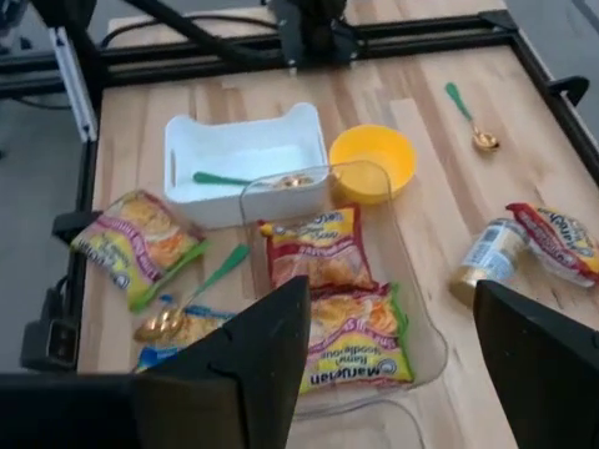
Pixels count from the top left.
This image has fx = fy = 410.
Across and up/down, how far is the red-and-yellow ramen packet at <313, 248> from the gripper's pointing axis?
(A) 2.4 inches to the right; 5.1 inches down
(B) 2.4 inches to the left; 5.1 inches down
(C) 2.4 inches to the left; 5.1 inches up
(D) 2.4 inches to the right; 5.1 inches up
B
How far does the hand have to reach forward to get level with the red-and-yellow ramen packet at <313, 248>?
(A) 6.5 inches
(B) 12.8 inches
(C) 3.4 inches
B
